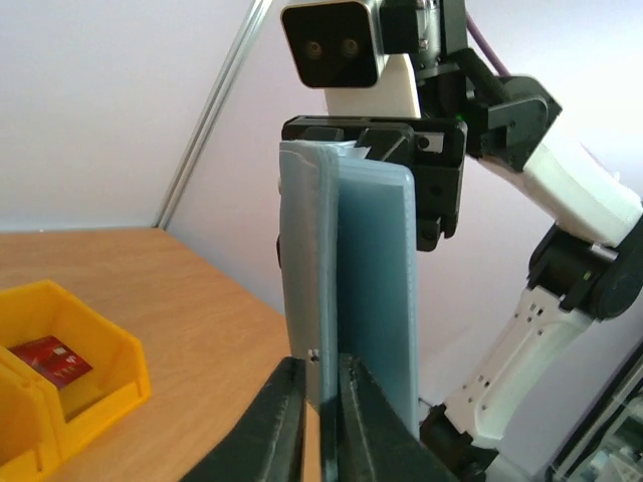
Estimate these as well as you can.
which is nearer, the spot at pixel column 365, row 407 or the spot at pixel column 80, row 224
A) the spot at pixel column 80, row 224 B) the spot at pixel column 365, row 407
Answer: B
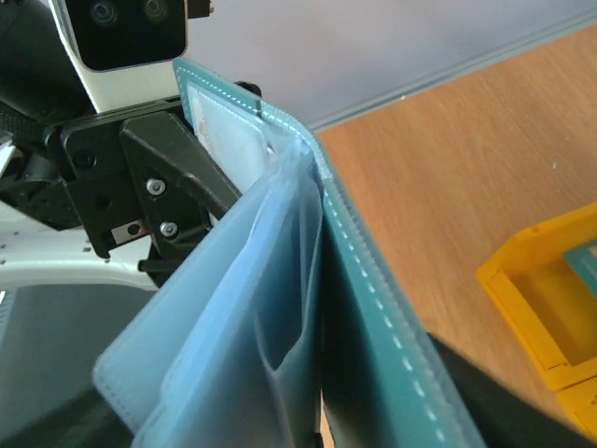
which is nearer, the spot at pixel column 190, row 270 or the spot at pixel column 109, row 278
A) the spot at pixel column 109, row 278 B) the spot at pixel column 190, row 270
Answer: B
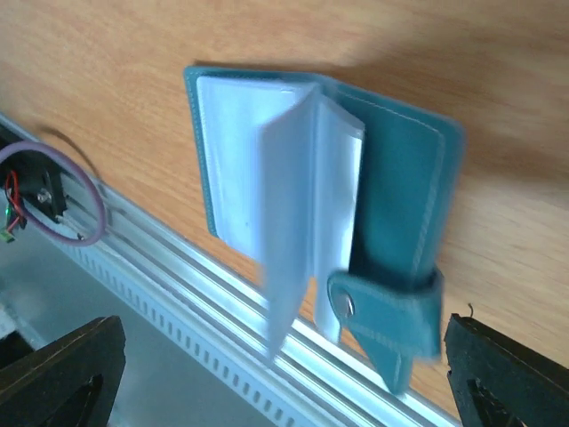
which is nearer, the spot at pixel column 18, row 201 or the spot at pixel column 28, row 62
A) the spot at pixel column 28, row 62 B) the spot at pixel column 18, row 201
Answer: A
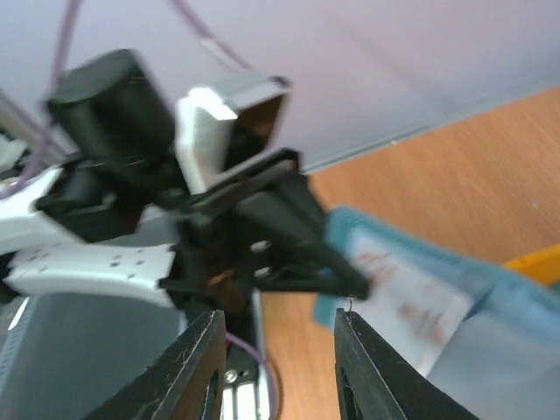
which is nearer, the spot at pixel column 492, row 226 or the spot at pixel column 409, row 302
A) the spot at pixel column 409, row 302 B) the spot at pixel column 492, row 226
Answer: A
